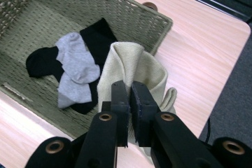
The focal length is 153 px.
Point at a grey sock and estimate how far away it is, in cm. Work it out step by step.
Location: (74, 63)
Edges: (76, 32), (79, 103)
Apparent size = √((79 - 76)² + (103 - 32)²) = 71 px
Real size ≈ 17.6 cm
Distance from the camera = focal length · real size / apparent size = 153 · 17.6 / 71 = 37.9 cm
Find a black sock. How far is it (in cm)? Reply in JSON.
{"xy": [96, 36], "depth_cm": 38.3}
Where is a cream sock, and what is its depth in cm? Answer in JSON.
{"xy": [134, 66], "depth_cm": 11.7}
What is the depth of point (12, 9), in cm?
39.4
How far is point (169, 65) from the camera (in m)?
0.370
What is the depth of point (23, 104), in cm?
25.3
